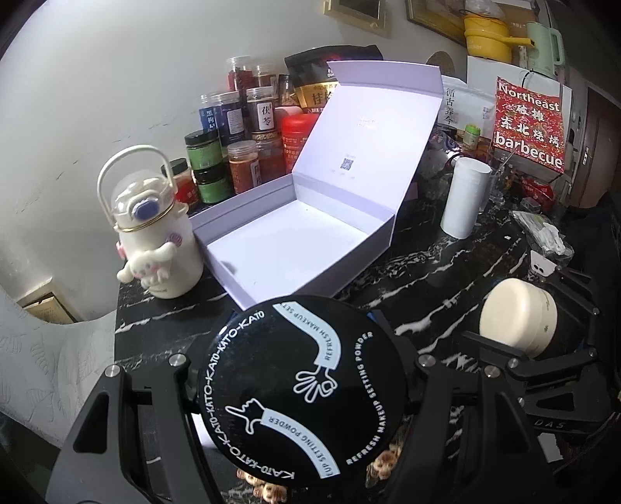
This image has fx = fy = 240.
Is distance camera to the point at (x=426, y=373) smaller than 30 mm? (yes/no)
no
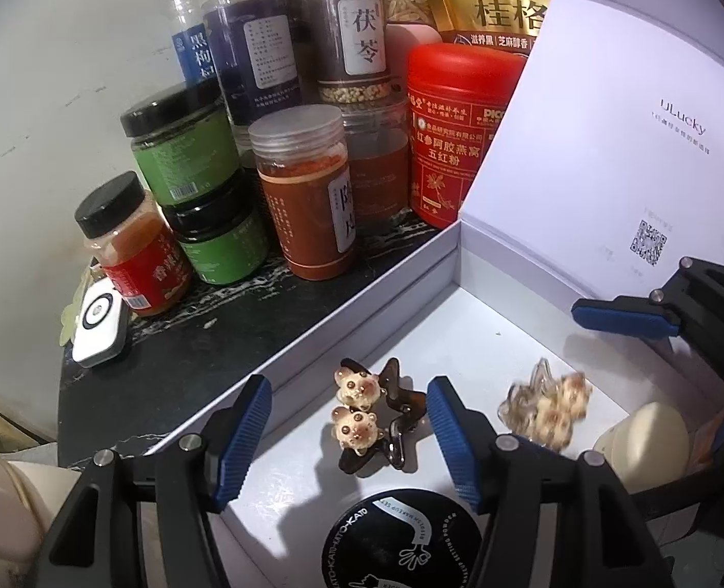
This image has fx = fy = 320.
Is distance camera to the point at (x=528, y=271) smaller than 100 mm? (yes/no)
no
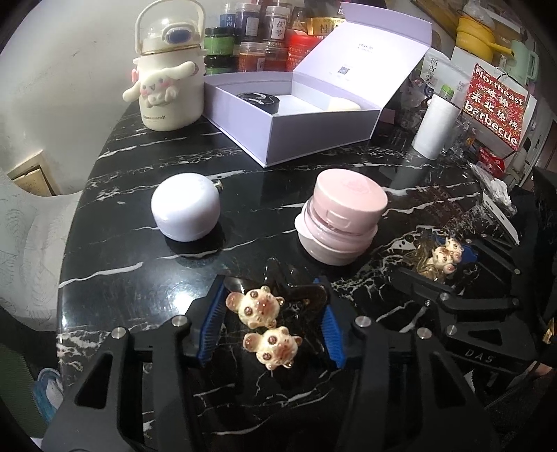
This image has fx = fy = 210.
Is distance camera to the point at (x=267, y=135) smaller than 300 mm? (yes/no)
yes
